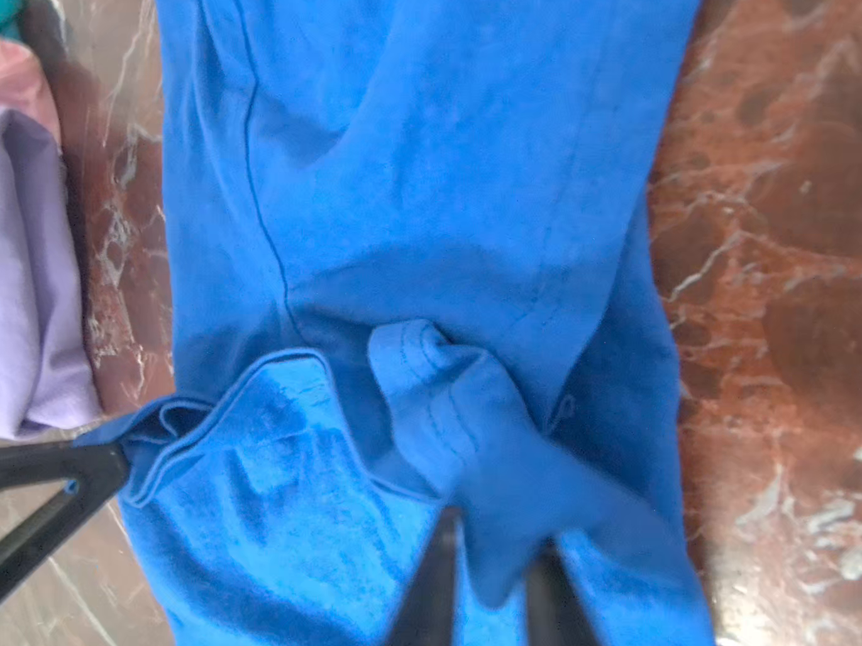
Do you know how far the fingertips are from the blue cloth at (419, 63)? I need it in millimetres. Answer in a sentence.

It's 118 millimetres.

